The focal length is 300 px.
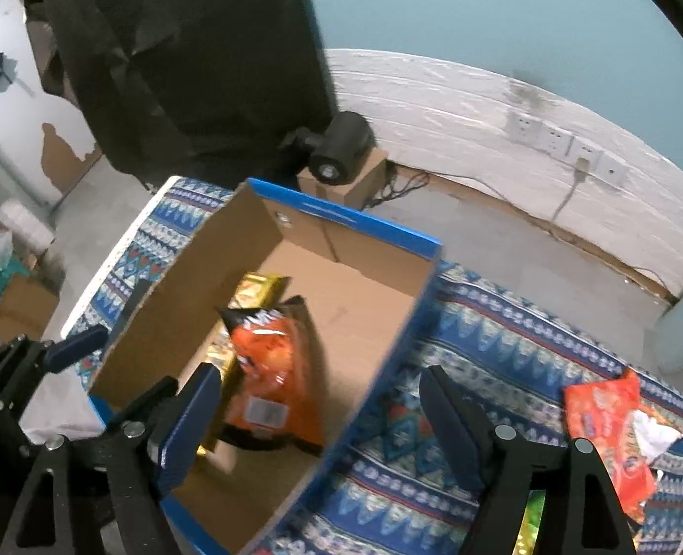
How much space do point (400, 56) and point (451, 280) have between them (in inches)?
24.11

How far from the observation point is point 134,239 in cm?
46.6

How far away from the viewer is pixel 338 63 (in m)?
0.70

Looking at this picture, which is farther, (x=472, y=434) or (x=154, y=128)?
(x=154, y=128)

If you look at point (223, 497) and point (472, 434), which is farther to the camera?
point (223, 497)

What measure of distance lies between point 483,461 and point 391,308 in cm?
26.8

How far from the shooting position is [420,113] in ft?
2.37

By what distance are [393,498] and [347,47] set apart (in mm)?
911

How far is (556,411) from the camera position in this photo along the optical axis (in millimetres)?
245

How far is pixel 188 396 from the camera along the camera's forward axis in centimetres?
8.1

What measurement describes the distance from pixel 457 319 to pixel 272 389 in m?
0.19

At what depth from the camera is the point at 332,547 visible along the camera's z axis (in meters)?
0.20

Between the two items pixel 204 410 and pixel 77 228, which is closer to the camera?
pixel 204 410

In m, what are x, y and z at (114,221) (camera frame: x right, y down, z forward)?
(-1.100, -0.291, 1.170)

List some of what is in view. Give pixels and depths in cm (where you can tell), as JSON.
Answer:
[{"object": "orange-red pack", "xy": [608, 424]}, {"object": "black lamp", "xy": [342, 143], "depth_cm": 76.8}, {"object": "box", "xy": [395, 326]}]

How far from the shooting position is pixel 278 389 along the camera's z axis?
0.24 meters

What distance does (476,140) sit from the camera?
0.69 m

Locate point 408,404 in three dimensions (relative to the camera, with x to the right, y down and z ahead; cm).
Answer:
(6.4, 11.7, 26.4)
